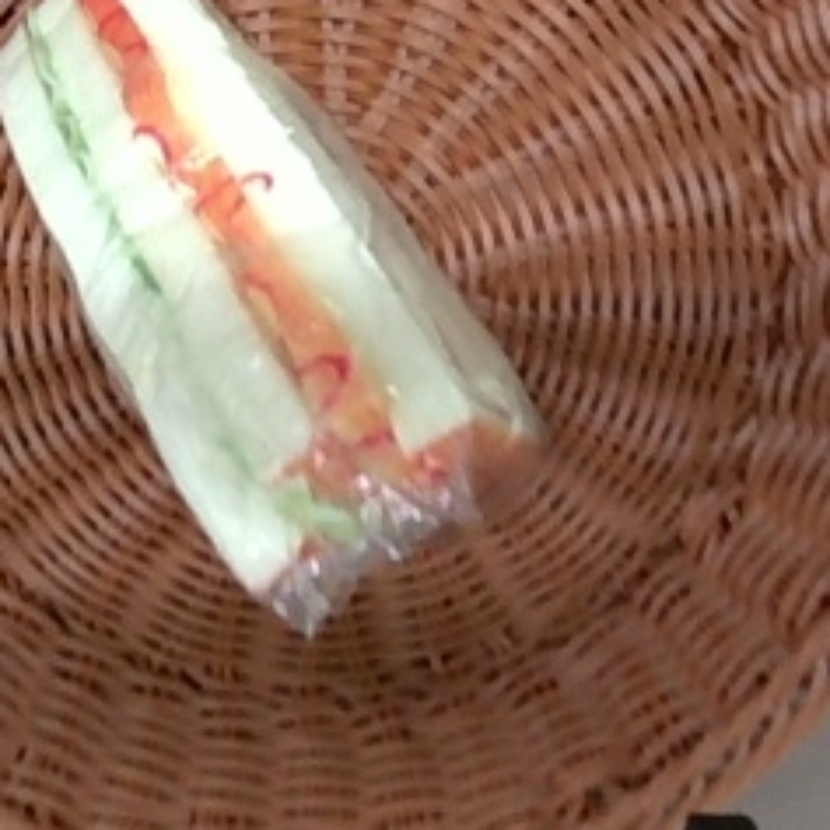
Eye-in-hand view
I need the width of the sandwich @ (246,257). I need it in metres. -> 0.057
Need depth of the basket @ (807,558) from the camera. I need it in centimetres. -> 30.5
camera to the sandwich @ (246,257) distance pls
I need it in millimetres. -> 234
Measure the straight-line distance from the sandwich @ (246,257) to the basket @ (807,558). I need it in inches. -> 5.9
